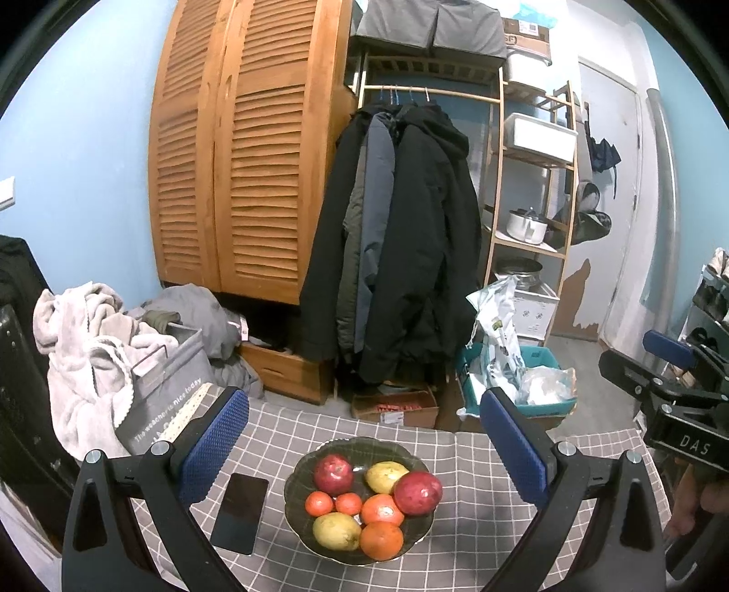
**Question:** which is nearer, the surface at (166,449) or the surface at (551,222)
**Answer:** The surface at (166,449)

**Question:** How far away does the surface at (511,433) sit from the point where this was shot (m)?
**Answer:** 0.08 m

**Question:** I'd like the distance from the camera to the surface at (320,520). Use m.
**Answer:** 0.32 m

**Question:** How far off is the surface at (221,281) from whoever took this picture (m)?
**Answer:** 0.90 m

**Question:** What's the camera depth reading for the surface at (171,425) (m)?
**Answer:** 0.45 m

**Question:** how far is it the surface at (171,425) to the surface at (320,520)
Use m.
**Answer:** 0.37 m

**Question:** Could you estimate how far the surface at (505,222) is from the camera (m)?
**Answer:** 1.01 m

